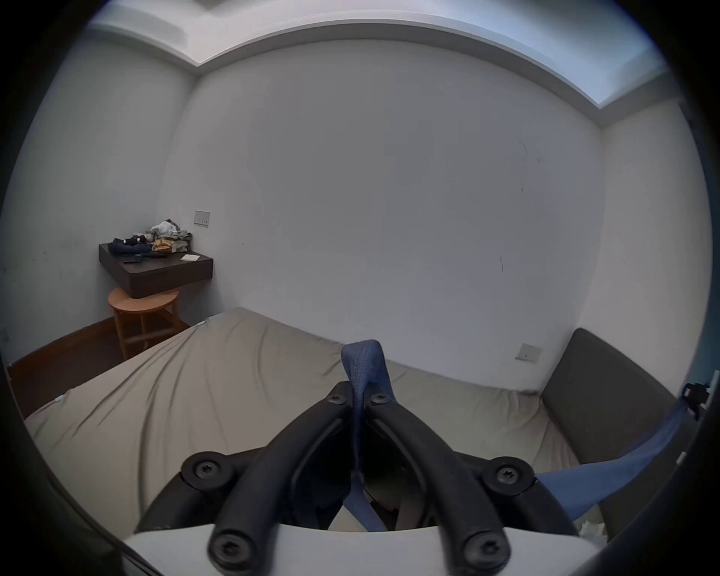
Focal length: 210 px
Looking at this photo, what's the depth of the point at (469, 400)?
About 0.869 m
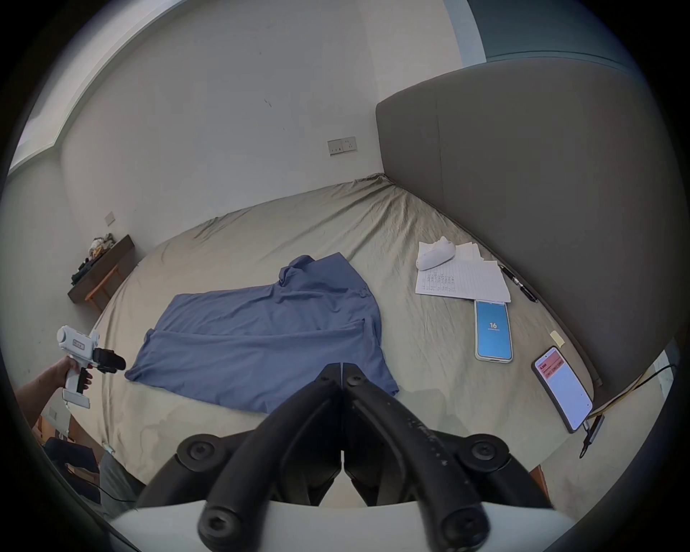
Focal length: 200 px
Looking at this photo, what's the depth of the point at (358, 256)?
About 0.570 m
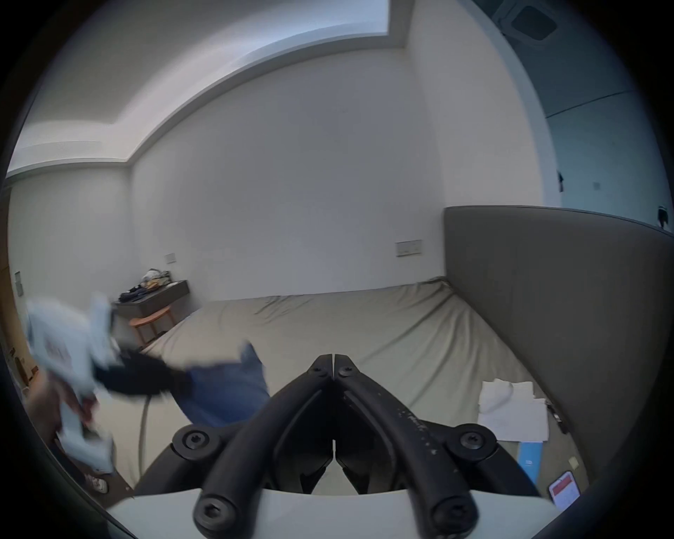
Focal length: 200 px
Looking at this photo, what's the depth of the point at (189, 179)?
About 1.349 m
